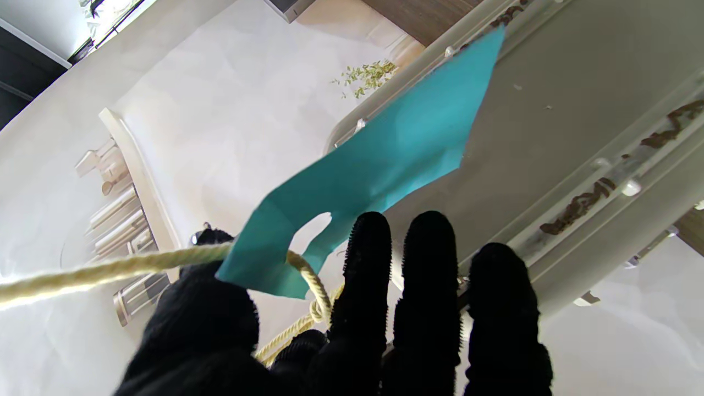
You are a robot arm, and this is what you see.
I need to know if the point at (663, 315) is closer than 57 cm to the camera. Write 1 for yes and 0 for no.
1
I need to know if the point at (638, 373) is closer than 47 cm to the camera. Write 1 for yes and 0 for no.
1
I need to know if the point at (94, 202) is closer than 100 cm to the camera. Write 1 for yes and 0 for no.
1
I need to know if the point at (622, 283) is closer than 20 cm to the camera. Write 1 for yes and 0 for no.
0
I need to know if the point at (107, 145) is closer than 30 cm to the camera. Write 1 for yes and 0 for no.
0
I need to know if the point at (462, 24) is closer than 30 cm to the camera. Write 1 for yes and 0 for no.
1
